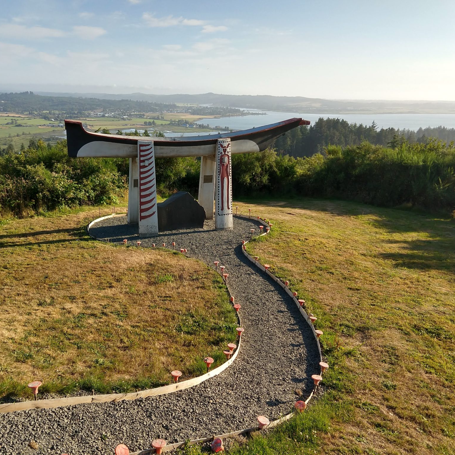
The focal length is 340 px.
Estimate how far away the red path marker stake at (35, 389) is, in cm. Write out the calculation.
Opposite edges: (41, 381), (34, 399)
Real span ≈ 29.2 cm
Apparent span = √((41 - 34)² + (399 - 381)²) = 19 px
Distance = focal length · real span / apparent span = 340 · 29.2 / 19 = 522.5 cm
